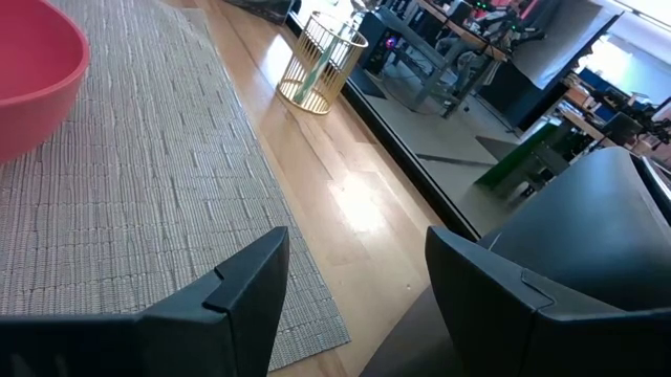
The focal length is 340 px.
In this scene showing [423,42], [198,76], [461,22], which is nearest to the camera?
[198,76]

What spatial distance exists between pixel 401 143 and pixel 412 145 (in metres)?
2.046

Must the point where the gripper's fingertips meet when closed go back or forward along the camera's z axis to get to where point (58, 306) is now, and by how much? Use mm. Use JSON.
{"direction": "forward", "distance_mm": 48}

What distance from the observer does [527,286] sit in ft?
0.221

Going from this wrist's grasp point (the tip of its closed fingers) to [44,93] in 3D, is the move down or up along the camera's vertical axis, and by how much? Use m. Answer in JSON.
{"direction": "up", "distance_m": 0.063}

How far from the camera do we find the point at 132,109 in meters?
0.281

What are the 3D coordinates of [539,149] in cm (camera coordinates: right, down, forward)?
(137.4, -27.6, 227.2)

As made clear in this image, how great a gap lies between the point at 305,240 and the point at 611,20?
13.236 ft

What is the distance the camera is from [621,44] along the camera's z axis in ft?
10.088

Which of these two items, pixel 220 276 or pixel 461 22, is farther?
pixel 461 22

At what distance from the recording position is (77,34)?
20.5cm

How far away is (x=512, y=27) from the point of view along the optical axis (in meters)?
2.832

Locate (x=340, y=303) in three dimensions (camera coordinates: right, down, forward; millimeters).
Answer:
(4, 80, 241)

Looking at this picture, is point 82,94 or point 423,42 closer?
point 82,94

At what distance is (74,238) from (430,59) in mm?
3330

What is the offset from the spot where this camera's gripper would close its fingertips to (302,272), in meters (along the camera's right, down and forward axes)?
(-0.034, 0.041, 0.135)

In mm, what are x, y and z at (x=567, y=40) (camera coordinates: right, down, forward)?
(2128, -1373, 3078)

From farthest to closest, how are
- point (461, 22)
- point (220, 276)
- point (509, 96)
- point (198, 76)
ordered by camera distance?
point (509, 96)
point (461, 22)
point (198, 76)
point (220, 276)

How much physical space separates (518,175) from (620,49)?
73.67 inches

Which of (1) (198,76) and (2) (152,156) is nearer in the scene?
(2) (152,156)

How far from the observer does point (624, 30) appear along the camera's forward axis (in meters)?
3.066

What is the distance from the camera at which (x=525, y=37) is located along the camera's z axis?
302.1 centimetres

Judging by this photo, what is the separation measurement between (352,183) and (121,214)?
0.715 ft

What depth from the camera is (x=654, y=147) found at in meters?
2.117

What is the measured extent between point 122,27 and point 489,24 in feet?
9.984

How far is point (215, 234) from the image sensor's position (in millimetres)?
231

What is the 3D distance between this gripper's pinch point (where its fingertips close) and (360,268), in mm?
174
